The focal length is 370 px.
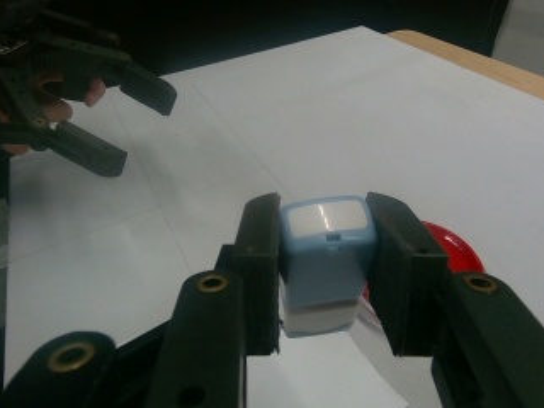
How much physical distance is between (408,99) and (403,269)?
1.182 ft

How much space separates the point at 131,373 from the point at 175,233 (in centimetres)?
21.1

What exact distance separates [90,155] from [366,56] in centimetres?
38.5

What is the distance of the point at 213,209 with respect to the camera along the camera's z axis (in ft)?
0.939

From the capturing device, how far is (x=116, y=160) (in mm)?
221

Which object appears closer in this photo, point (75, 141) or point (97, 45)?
point (75, 141)

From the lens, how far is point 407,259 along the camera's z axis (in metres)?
0.072

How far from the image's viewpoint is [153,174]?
32.6cm

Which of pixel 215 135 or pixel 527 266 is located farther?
pixel 215 135

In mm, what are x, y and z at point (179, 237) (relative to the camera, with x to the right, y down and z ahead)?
(-66, 24, 267)

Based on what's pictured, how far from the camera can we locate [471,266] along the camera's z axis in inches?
8.18

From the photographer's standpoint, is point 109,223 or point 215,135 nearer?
point 109,223

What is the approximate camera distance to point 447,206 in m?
0.266

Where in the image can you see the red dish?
(454, 247)

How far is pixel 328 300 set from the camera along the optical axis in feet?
0.320

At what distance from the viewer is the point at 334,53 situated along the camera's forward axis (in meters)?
0.496

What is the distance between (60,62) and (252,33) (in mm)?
376

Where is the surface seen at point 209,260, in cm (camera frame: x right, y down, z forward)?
(-4.1, 3.8, 24.8)
